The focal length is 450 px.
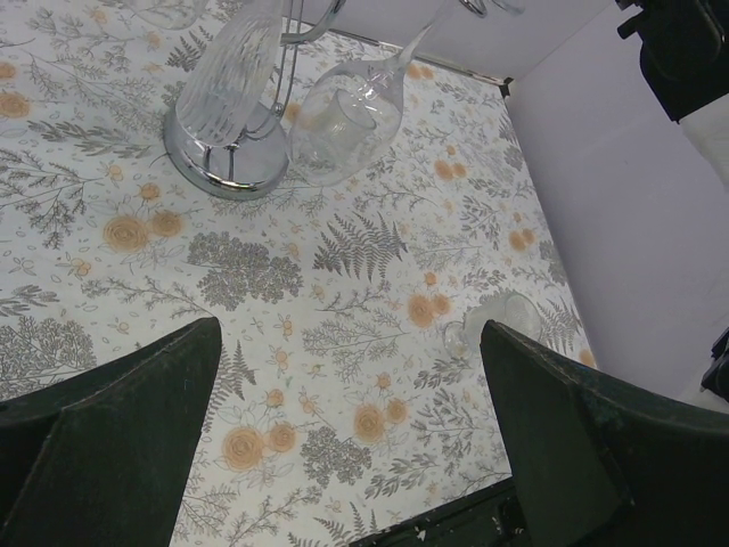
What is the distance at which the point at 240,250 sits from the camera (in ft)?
1.63

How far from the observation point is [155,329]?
16.60 inches

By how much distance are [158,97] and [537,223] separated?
656mm

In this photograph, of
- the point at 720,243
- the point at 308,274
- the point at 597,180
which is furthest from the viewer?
the point at 597,180

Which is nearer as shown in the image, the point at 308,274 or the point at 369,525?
the point at 369,525

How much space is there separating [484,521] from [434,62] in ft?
2.53

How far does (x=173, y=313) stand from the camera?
0.43 metres

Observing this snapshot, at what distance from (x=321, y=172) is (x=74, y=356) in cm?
34.2

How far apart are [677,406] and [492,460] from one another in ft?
1.84

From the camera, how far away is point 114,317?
407mm

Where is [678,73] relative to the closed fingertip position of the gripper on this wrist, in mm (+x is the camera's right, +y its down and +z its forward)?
(211, -150, 137)

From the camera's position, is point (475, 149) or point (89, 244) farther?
point (475, 149)

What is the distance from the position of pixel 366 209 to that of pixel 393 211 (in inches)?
1.90

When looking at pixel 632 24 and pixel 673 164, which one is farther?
pixel 673 164

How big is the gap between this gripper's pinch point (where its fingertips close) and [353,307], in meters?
0.40

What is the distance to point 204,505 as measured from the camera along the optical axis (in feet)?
1.29

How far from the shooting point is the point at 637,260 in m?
0.76

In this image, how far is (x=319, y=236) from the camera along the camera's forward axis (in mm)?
559

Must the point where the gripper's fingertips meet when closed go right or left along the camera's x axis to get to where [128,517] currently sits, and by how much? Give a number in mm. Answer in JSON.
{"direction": "left", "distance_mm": 45}

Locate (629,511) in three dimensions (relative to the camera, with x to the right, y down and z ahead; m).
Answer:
(0.044, 0.038, 0.071)

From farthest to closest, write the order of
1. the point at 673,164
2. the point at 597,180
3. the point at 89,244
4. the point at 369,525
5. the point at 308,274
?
the point at 597,180 > the point at 673,164 > the point at 308,274 > the point at 369,525 > the point at 89,244

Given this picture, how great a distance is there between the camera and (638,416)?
0.07 metres

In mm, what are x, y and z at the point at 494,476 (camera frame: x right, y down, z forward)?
(181, 258, 575)

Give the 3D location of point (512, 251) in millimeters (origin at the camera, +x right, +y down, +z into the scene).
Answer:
(266, -45, 760)

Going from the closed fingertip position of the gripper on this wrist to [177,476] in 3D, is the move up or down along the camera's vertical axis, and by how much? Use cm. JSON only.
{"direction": "down", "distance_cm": 3.4}

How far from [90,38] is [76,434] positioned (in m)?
0.56

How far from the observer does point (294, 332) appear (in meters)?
0.50
